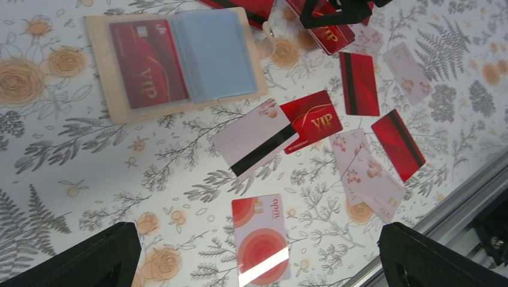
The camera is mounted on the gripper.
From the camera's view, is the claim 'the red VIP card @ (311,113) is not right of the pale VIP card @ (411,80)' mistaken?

No.

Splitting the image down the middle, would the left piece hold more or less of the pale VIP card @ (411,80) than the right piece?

Less.

